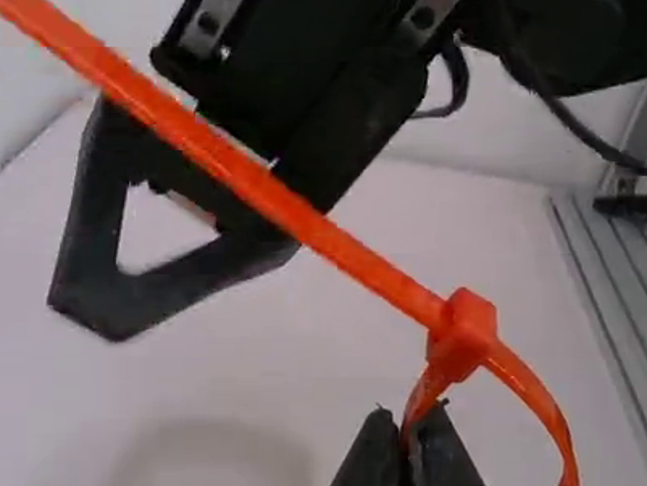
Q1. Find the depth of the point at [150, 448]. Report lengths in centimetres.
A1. Roughly 47.9 centimetres

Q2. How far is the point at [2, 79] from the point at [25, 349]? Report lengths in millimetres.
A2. Roughly 355 millimetres

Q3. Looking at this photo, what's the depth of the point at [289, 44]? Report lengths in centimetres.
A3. Roughly 16.6 centimetres

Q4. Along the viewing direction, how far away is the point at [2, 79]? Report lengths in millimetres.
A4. Roughly 744 millimetres

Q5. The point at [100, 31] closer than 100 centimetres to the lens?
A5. Yep

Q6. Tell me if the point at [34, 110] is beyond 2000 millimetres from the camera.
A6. Nope

